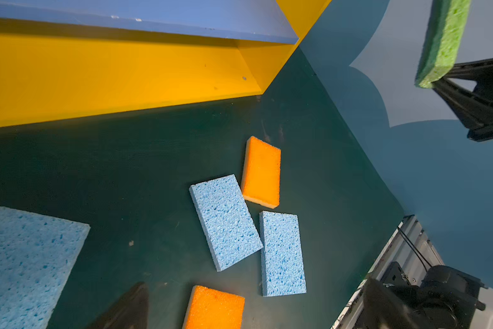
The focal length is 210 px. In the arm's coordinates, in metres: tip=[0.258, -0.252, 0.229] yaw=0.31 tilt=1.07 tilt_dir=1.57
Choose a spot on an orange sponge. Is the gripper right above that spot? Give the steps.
Orange sponge: pixel (261, 163)
Spot straight below the gripper: (165, 296)
Offset right in the image ≈ 0.124 m
Offset up in the image ≈ 0.194 m
Image right, in the arm's axes = (cos(yaw), sin(yaw)) = (cos(0.31), sin(0.31)) = (0.952, 0.305)
Image up, in the arm's axes = (-sin(yaw), cos(yaw)) = (-0.305, 0.952)
Move = offset right · image right + offset up · image up = 0.124 · (0.952, 0.305) + 0.194 · (-0.305, 0.952) = (0.059, 0.223) m
Target = tip + move = (0.258, -0.252) + (0.059, 0.223) = (0.317, -0.029) m
Distance to move = √(0.059² + 0.223²) = 0.231 m
Lined up (within 0.02 m)? 0.231 ≥ 0.02, so no
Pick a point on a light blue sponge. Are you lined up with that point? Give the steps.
Light blue sponge: pixel (283, 274)
Spot straight below the gripper: (165, 296)
Offset right in the image ≈ 0.166 m
Offset up in the image ≈ 0.028 m
Image right, in the arm's axes = (cos(yaw), sin(yaw)) = (cos(0.31), sin(0.31)) = (0.952, 0.305)
Image up, in the arm's axes = (-sin(yaw), cos(yaw)) = (-0.305, 0.952)
Move = offset right · image right + offset up · image up = 0.166 · (0.952, 0.305) + 0.028 · (-0.305, 0.952) = (0.149, 0.077) m
Target = tip + move = (0.258, -0.252) + (0.149, 0.077) = (0.407, -0.175) m
Distance to move = √(0.149² + 0.077²) = 0.168 m
Lined up (within 0.02 m)? 0.168 ≥ 0.02, so no
